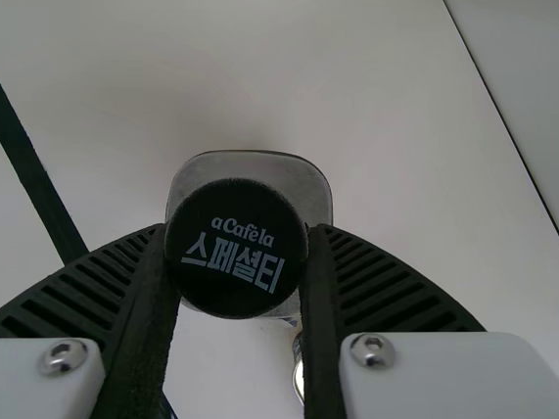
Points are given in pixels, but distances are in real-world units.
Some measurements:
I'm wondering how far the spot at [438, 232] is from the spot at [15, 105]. 12.1 inches
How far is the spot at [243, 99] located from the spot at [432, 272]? 7.0 inches
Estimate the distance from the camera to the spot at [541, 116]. 9.5 inches
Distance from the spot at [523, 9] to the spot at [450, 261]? 6.3 inches
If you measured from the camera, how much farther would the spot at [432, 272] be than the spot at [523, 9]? 2.2 inches
